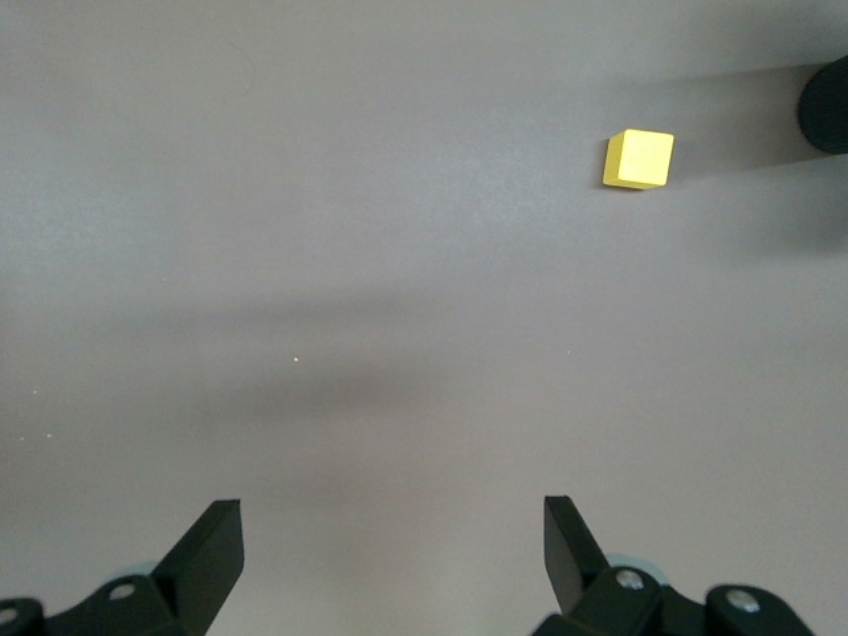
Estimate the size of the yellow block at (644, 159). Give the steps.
Real span ~ 6.1 cm
Edges: (607, 155), (669, 163)
Span in pixels = sqrt((669 - 607)**2 + (163 - 155)**2) = 63 px
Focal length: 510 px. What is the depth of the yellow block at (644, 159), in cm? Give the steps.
Distance from the camera = focal length * real span / span in pixels = 510 * 6.1 / 63 = 49.4 cm
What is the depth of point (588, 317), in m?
0.578
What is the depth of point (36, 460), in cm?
60.9
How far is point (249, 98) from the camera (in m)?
0.544
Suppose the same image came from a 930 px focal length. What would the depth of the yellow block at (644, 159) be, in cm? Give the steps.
Distance from the camera = focal length * real span / span in pixels = 930 * 6.1 / 63 = 90.0 cm
